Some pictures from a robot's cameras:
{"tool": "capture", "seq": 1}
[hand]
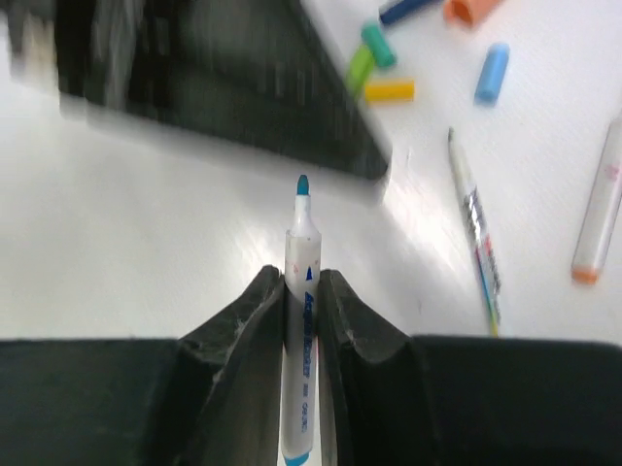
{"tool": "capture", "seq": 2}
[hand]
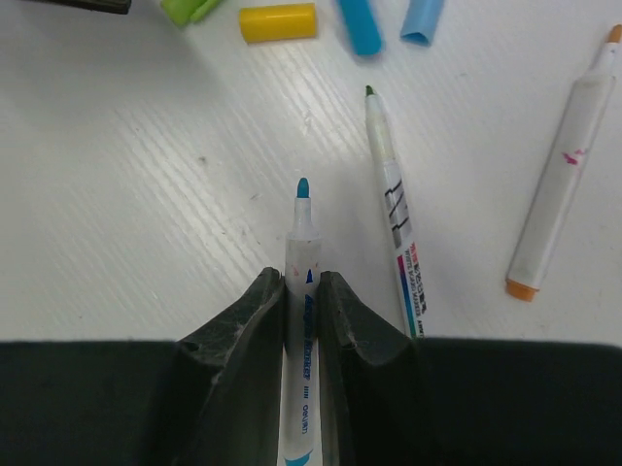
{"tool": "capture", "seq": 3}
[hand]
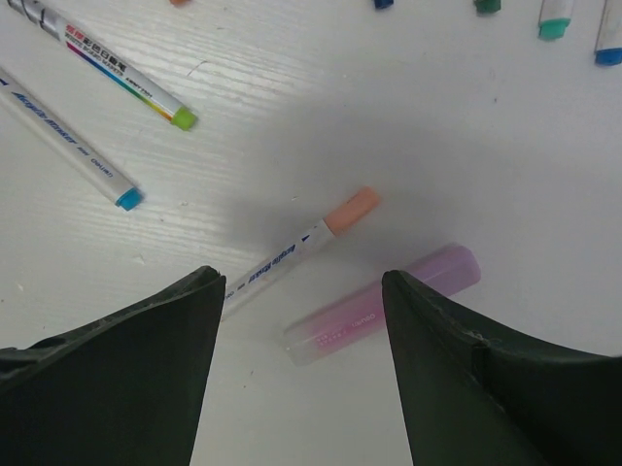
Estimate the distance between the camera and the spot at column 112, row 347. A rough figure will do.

7 centimetres.

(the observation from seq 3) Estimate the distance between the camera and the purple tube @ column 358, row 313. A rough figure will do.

22 centimetres.

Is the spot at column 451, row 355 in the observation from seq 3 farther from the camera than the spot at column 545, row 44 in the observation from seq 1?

No.

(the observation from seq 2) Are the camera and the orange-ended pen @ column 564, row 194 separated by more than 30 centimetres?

No.

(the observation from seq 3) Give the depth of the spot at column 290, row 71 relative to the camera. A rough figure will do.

19 centimetres.

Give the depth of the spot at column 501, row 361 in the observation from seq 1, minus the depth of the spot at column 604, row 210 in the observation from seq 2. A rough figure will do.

-13 centimetres.

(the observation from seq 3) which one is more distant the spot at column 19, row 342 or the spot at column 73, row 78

The spot at column 19, row 342.

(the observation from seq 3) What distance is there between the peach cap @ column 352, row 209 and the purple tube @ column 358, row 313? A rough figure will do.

6 centimetres.

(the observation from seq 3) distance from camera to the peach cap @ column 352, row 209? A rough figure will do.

20 centimetres.

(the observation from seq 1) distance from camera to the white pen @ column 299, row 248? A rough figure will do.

13 centimetres.

